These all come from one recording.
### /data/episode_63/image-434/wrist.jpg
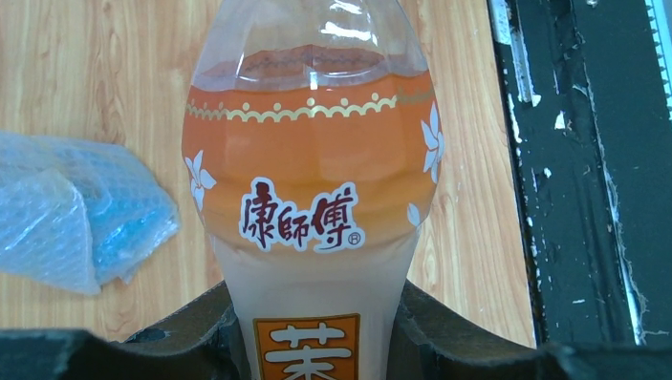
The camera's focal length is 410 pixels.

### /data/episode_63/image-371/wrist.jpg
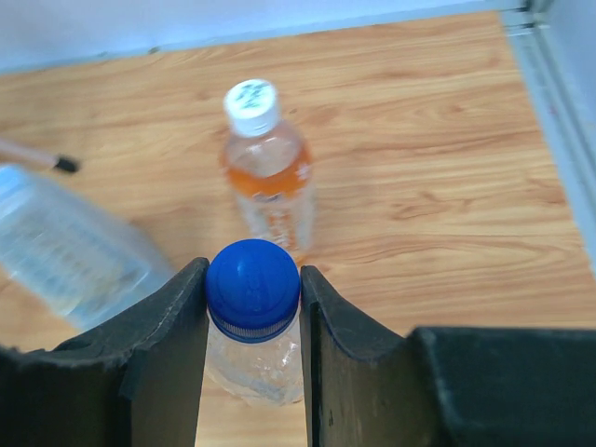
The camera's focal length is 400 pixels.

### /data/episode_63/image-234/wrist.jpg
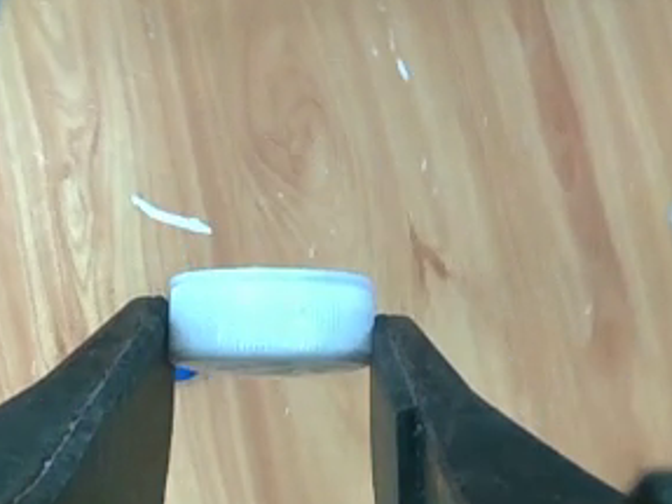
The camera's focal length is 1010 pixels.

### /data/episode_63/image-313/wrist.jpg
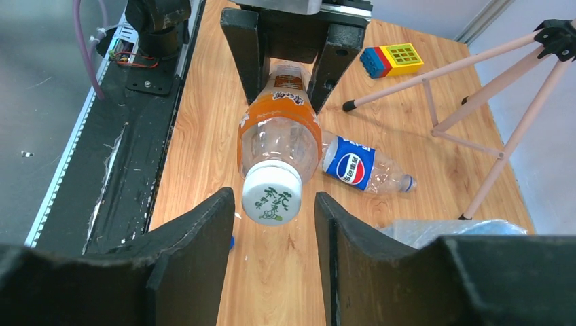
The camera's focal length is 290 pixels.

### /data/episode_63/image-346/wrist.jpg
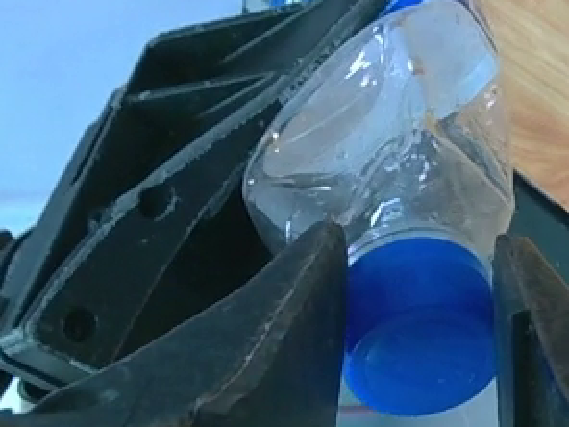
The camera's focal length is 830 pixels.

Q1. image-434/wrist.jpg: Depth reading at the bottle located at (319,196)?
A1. About 0.07m.

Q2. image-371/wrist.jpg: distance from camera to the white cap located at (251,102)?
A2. Close to 0.23m.

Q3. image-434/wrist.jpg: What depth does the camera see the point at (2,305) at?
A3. About 0.39m from the camera.

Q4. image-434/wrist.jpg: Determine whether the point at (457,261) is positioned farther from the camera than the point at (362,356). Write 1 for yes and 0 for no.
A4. 1

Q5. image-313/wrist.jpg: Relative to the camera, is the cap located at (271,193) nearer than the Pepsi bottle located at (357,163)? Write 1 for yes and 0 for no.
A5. 1

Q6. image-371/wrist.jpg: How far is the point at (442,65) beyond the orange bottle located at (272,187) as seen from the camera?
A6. 0.24m farther.

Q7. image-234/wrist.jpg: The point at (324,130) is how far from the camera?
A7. Its depth is about 0.39m.

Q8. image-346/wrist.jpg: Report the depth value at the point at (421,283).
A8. 0.14m or so.

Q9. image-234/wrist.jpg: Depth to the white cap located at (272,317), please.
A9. Depth: 0.14m.

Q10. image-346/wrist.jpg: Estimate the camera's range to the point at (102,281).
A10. That's 0.20m.

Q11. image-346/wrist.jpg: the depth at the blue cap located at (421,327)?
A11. The camera is 0.14m from the blue cap located at (421,327).

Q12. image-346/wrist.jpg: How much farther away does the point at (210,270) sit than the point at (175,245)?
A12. Close to 0.03m.

